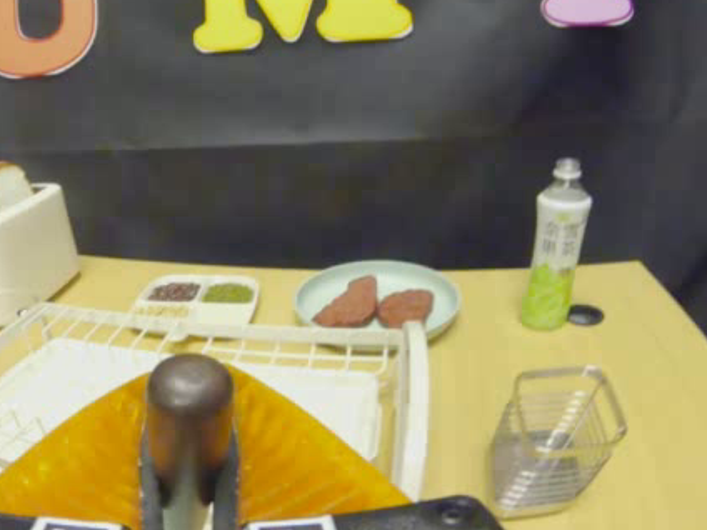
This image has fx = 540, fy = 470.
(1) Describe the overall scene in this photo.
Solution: A light wooden table stands in front of a black backdrop with colorful letters on it. On the table are a white rack, a sectioned dish of small foods, a pale plate with two reddish-brown pieces, a bottle with a green and white label, and a small wire basket. A white appliance with bread in it is at the left edge, and part of the gripper and an orange piece show in the foreground.
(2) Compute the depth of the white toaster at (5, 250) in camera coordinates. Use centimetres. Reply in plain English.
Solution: Approximately 55.6 cm.
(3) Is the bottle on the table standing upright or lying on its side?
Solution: Standing upright
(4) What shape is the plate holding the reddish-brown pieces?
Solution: The plate is round.
